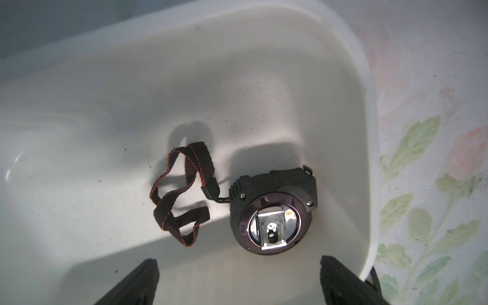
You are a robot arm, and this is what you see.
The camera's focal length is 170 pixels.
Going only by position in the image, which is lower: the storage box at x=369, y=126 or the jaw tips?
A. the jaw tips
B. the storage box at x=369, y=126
A
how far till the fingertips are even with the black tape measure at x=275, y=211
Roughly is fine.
3 cm.
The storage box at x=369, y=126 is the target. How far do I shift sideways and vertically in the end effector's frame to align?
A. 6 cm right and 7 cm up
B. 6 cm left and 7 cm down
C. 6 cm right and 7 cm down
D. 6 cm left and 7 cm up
A
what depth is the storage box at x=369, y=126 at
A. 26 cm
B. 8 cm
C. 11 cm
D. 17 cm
B
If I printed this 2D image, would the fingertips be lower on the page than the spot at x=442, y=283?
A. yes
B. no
B
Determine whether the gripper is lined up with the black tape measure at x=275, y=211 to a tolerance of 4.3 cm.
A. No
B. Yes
B
